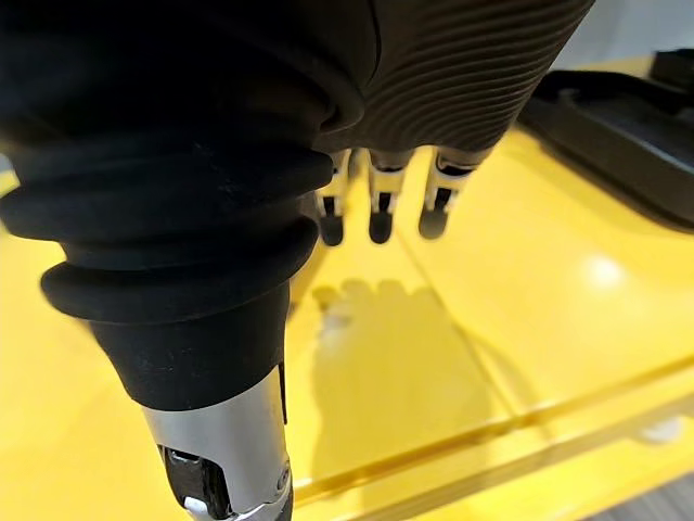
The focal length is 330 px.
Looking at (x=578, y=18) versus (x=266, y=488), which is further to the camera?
(x=266, y=488)

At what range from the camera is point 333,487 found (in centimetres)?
18.5

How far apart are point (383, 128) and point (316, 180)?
0.031 m

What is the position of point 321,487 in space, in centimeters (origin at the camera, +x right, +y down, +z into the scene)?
(-1.0, 12.1, 18.5)

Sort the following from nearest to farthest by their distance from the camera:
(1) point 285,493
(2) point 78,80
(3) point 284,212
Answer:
(2) point 78,80 → (3) point 284,212 → (1) point 285,493

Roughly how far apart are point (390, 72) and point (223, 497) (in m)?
0.101

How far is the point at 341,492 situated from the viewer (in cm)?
18.3

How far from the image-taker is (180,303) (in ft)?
0.182

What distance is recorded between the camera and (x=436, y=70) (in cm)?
6.5

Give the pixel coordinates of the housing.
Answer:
[630, 135]

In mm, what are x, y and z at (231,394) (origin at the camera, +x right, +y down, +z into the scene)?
(-25, 28, 76)

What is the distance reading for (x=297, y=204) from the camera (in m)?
0.072

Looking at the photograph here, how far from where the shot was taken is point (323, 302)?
0.847 feet

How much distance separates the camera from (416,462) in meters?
0.178

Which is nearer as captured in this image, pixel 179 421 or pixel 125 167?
pixel 125 167

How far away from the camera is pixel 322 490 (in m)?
0.184

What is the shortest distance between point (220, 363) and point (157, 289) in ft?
0.077

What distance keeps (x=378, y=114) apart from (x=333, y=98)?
2.2 centimetres
